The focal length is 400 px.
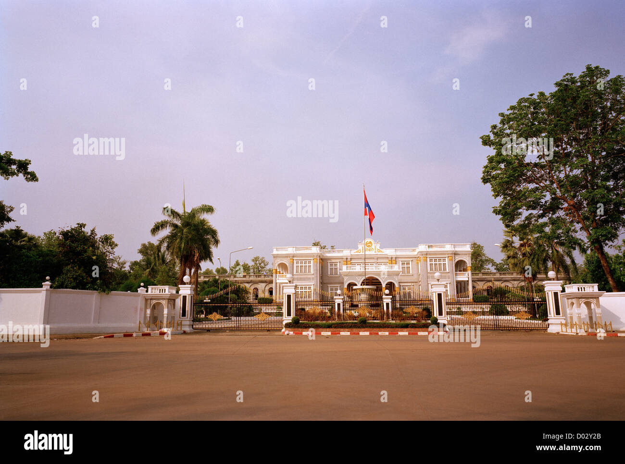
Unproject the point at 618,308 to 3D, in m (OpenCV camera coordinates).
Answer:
(15.59, 3.90, 20.33)

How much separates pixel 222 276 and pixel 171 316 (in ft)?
130

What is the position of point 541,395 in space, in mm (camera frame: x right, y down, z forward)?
(3240, 2308, 5652)

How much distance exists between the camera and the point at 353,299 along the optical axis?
37.6 meters

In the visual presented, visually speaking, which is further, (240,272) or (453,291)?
(240,272)

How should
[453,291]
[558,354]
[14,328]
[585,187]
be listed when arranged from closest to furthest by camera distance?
[558,354] → [14,328] → [585,187] → [453,291]

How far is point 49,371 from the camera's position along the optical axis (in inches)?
314

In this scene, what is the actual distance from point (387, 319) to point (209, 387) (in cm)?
2322

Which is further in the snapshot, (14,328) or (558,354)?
(14,328)

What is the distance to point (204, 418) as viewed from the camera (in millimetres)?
4453

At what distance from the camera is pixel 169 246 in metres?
31.8

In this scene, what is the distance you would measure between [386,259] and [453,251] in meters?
8.81

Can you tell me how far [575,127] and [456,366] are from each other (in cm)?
2008

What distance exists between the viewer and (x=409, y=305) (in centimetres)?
3559

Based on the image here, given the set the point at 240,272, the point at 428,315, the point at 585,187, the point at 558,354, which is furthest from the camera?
the point at 240,272

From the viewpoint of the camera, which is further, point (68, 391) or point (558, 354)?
point (558, 354)

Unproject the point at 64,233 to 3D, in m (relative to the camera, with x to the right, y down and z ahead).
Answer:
(-12.63, 0.09, 20.33)

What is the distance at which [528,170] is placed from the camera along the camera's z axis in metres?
23.3

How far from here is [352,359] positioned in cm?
984

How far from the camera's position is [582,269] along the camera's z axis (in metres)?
37.8

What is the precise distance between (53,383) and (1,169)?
15977 mm

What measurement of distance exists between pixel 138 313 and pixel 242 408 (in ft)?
62.1

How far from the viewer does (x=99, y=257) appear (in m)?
20.4
